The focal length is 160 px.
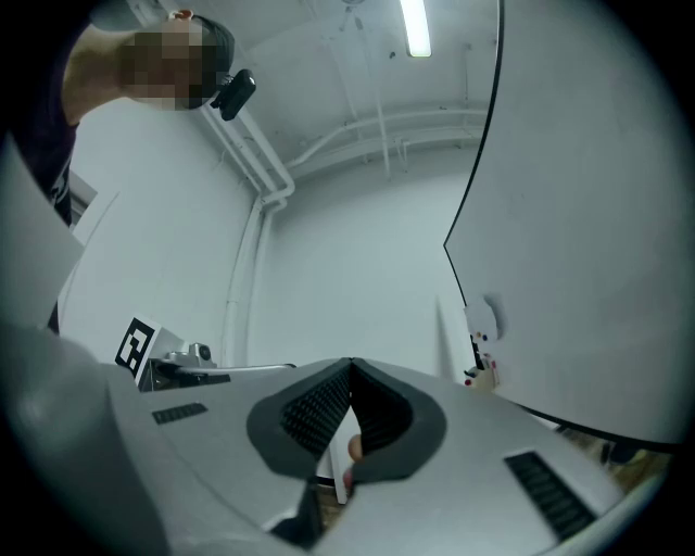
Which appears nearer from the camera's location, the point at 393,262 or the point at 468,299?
the point at 468,299

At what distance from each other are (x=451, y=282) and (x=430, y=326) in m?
0.40

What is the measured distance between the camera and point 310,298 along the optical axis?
1503mm

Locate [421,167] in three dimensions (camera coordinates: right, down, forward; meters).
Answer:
(1.018, -1.525, 1.928)

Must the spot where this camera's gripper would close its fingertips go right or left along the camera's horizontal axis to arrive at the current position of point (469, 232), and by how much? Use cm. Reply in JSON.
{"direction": "right", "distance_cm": 58.7}

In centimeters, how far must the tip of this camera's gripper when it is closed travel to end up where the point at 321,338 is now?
130.8

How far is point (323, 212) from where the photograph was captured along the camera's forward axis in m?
1.99

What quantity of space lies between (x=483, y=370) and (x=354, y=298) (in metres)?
1.04

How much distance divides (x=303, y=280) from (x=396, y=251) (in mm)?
950

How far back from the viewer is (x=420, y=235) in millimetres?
1486

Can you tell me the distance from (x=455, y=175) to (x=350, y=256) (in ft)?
5.90

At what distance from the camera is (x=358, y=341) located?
1227 millimetres

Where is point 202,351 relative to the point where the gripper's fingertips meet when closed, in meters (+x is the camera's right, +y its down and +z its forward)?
(-0.158, 0.031, 0.032)

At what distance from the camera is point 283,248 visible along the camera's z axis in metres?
1.89

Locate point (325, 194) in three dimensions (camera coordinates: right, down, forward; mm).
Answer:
(-331, -1156, 2152)

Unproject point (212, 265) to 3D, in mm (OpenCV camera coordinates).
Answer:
(-1083, -92, 1081)

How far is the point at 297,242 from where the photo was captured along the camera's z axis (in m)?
1.87

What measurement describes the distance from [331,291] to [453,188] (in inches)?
73.34

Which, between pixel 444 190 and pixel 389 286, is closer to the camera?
pixel 389 286

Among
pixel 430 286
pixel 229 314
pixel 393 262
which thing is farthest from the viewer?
pixel 393 262

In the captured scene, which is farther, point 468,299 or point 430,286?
point 430,286

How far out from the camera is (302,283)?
1591 mm

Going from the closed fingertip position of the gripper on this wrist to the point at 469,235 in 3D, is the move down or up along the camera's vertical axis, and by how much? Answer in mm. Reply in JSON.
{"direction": "up", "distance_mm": 255}

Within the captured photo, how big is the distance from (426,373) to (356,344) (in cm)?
55.6

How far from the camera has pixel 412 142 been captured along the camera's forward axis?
1653 millimetres

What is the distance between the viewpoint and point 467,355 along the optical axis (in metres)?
0.96

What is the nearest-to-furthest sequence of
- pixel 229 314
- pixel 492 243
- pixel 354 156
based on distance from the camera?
pixel 492 243 < pixel 229 314 < pixel 354 156
